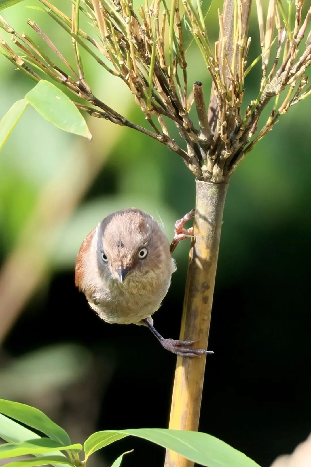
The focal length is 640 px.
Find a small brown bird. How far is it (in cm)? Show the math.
Location: (131, 271)
Endpoints: (113, 214), (167, 349)
Apparent span = sqrt((167 - 113)**2 + (349 - 214)**2) = 145 px
True span ~ 6.4 cm
Distance = focal length * true span / apparent span = 640 * 6.4 / 145 = 28.2 cm
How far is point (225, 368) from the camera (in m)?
0.36
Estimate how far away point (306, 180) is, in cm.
33.5
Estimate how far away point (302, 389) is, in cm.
35.5
